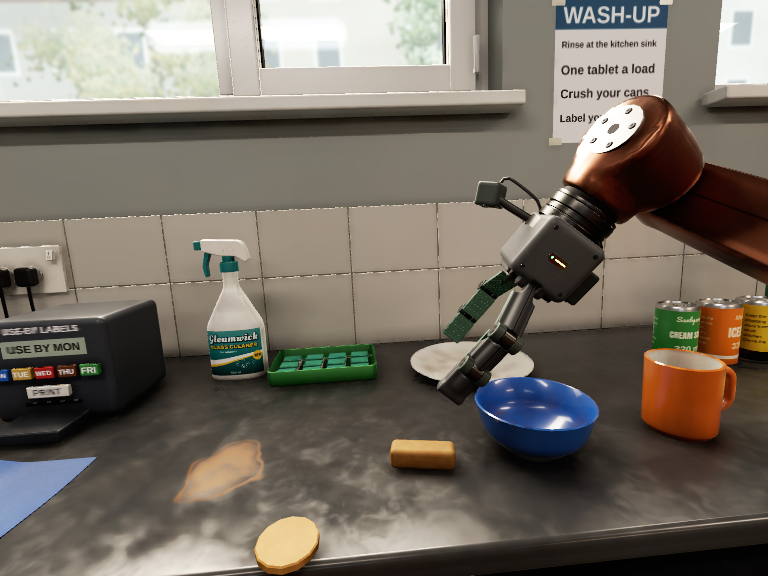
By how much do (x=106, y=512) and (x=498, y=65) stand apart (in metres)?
1.031

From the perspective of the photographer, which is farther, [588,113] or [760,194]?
[588,113]

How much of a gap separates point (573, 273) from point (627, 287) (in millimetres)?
746

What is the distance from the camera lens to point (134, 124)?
2.602ft

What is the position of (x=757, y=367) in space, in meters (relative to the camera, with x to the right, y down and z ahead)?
(0.665, 0.141, 0.664)

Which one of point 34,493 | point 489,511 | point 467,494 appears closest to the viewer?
point 489,511

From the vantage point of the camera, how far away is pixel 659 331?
68.1 cm

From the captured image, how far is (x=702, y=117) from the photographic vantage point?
0.880 metres

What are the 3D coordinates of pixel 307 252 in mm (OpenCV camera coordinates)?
(-175, -81, 856)

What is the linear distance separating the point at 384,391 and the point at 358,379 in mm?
66

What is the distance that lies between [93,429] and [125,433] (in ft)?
0.199

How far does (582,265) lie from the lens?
12.62 inches

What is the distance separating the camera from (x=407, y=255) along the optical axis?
87.3cm

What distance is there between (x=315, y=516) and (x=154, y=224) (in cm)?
72.9

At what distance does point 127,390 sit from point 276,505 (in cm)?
38.5

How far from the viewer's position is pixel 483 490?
0.391m

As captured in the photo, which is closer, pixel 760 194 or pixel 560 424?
pixel 760 194

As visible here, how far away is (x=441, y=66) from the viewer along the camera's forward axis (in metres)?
0.879

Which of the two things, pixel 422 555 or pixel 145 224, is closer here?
pixel 422 555

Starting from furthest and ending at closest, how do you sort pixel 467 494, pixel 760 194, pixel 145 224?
pixel 145 224 > pixel 467 494 > pixel 760 194

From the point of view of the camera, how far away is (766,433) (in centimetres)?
46.7

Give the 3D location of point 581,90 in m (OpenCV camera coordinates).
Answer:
(0.449, -0.449, 0.849)

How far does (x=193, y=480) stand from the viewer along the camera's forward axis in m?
0.429
